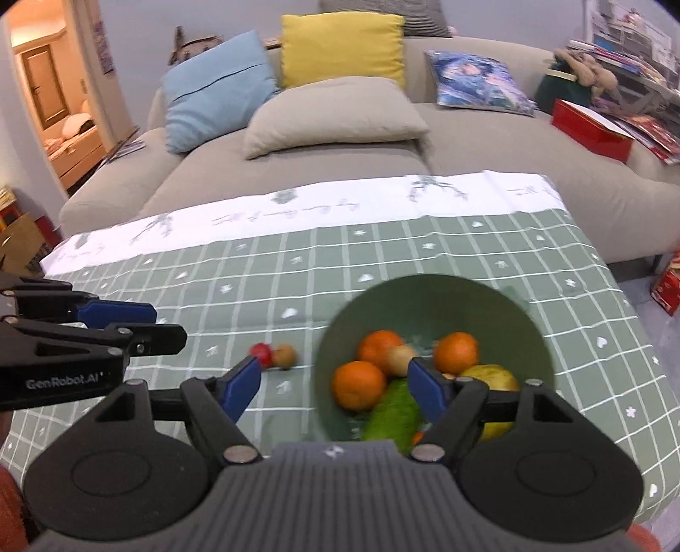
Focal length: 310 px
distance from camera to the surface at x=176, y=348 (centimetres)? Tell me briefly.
Relative to the camera, the surface at x=176, y=348 sits at a depth of 16.6 centimetres.

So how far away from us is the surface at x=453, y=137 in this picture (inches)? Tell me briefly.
The distance between the lens and the surface at x=453, y=137 is 28.4 inches.

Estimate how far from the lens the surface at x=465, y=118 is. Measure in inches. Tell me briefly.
The surface at x=465, y=118 sits 31.6 inches from the camera.

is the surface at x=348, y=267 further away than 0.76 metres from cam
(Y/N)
N

